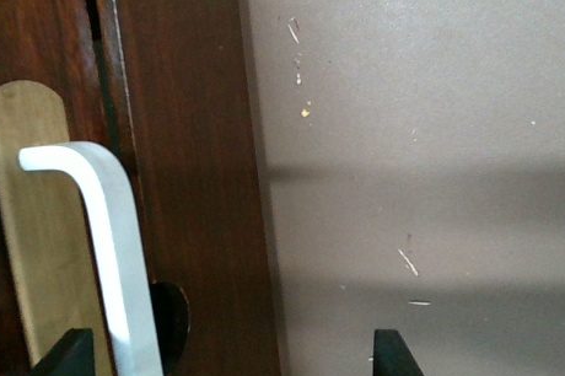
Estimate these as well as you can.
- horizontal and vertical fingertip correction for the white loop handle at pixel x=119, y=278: left by 3 centimeters and up by 3 centimeters
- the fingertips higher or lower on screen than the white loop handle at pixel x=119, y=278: lower
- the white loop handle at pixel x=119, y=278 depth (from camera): 14 centimeters
